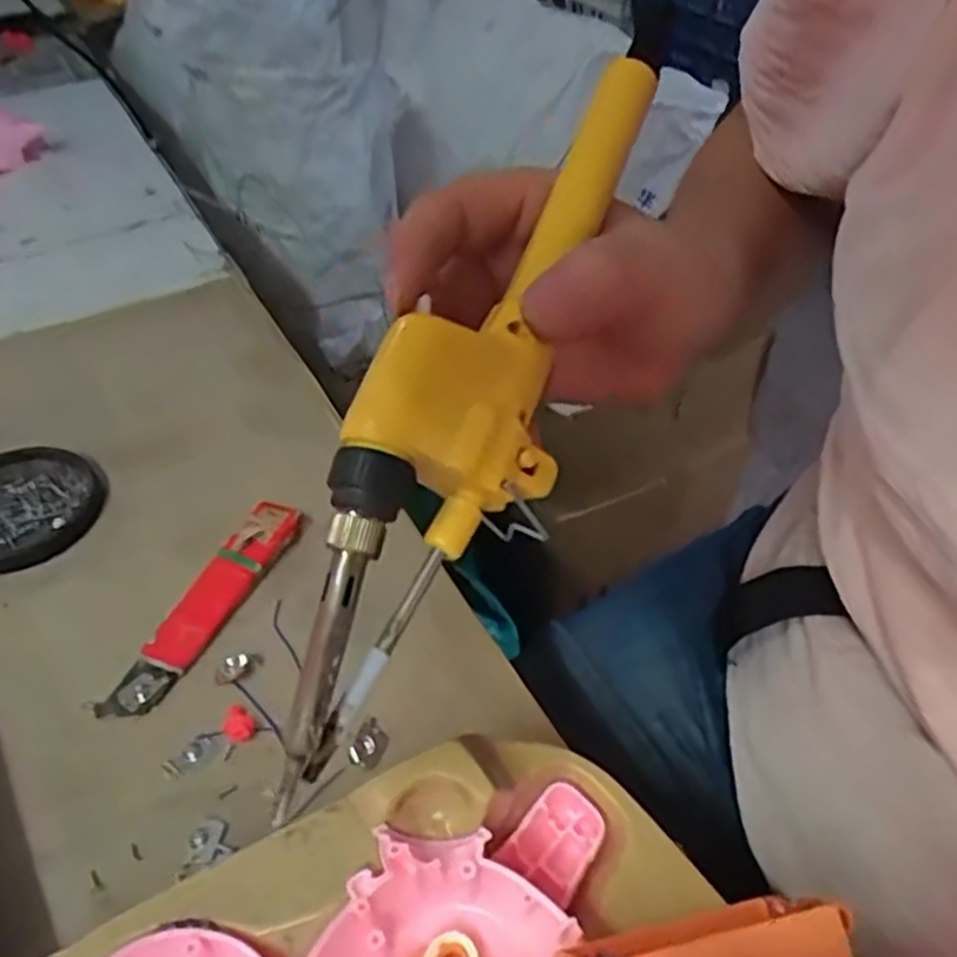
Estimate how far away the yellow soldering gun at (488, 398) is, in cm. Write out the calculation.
Endpoints: (642, 60), (275, 828)
Physical size ≈ 20.9 cm
Size in pixels = √((642 − 275)² + (828 − 60)²) = 851 px
Focal length ≈ 800 px
Depth = focal length × physical size / size in pixels = 800 × 20.9 / 851 = 19.6 cm
